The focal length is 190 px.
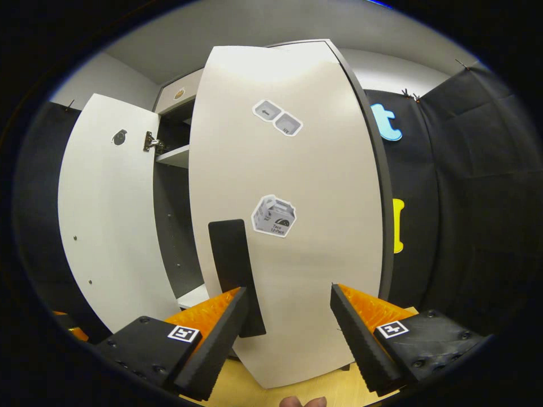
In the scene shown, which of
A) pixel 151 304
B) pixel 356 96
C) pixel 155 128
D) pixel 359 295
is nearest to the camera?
pixel 359 295

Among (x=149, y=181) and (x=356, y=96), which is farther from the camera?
(x=149, y=181)

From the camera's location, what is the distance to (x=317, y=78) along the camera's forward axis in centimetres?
24.2

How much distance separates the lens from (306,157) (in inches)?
9.59

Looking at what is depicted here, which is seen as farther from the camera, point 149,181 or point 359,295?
point 149,181

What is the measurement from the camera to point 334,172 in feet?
0.782

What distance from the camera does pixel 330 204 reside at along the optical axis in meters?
0.239

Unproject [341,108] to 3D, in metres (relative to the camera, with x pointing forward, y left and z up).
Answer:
(0.236, -0.109, 0.174)

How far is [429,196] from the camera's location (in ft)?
2.321

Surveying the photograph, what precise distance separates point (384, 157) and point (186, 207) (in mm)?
535

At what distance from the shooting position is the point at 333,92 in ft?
0.781

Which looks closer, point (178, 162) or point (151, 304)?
point (151, 304)

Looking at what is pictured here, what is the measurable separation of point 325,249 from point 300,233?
0.045m

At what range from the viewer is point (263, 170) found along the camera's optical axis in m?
0.251

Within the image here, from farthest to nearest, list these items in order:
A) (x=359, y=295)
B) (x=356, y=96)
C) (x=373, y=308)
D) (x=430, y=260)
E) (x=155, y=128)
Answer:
1. (x=430, y=260)
2. (x=155, y=128)
3. (x=356, y=96)
4. (x=359, y=295)
5. (x=373, y=308)

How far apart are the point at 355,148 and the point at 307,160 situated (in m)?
0.076

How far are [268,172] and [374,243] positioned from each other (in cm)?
19.5

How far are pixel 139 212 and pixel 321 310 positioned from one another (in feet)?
1.436

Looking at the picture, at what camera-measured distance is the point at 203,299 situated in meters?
0.429

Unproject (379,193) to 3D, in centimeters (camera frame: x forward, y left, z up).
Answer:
(22.9, -15.6, 1.8)

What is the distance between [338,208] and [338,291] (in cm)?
14.2

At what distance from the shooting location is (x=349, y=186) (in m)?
0.236

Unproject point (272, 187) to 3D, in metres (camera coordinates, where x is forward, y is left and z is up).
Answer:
(0.249, -0.001, 0.025)
